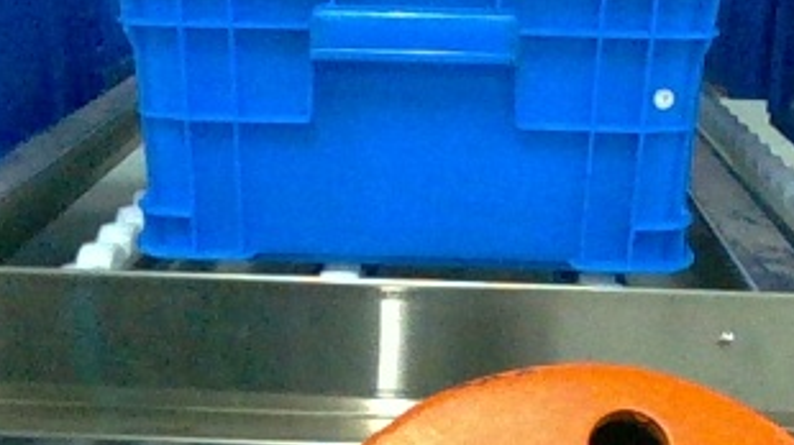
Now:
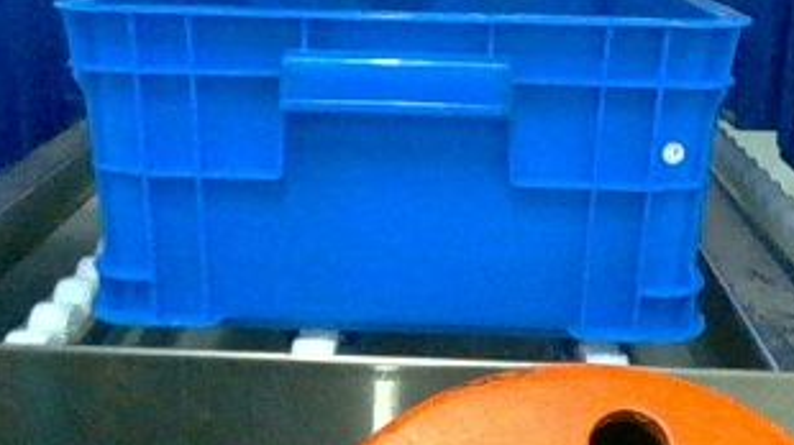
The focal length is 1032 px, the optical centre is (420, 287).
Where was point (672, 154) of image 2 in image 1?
[662, 100]
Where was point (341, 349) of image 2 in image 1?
[364, 275]
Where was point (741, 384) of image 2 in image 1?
[723, 301]
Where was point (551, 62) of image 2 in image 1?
[553, 15]
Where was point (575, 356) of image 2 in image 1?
[575, 287]
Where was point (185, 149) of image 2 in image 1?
[223, 96]
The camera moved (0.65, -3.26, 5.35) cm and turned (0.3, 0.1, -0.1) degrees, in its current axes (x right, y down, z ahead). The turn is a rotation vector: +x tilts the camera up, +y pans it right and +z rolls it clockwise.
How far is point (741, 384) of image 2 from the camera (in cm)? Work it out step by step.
In image 1: (723, 301)
Lens distortion: small
Corrected for the turn = (723, 301) rotated by (-0.3, -0.1, 0.1) degrees = (721, 307)
Parallax in y = 307 - 384 = -77 px
Pixels from centre = 307 - 287 = 20 px
Depth = (focal length * move down - pixels from centre * move ahead) / parallax = (1032 * (-3.26) - 20 * 5.35) / (-77) = (-3364.32 - 107) / (-77) = -3471.32 / (-77) = 45.1 cm
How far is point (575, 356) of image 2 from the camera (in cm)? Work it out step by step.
In image 1: (575, 287)
Lens distortion: small
Corrected for the turn = (575, 287) rotated by (-0.3, -0.1, 0.1) degrees = (573, 293)
Parallax in y = 293 - 356 = -63 px
Pixels from centre = 293 - 287 = 6 px
Depth = (focal length * move down - pixels from centre * move ahead) / parallax = (1032 * (-3.26) - 6 * 5.35) / (-63) = (-3364.32 - 32.1) / (-63) = -3396.42 / (-63) = 53.9 cm
